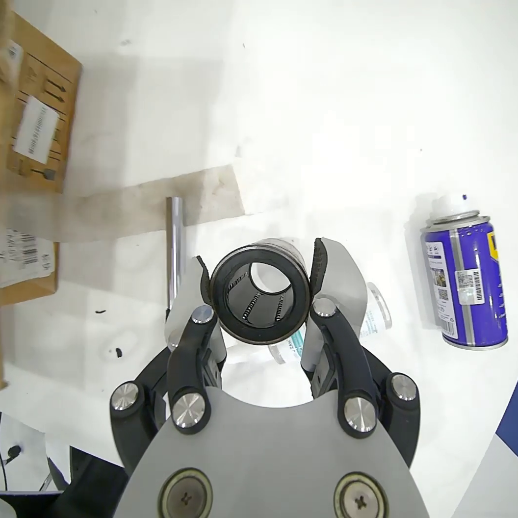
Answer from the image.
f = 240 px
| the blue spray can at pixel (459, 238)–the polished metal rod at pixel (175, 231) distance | 22.7 cm. |
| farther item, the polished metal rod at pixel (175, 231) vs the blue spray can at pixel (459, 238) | The polished metal rod. |
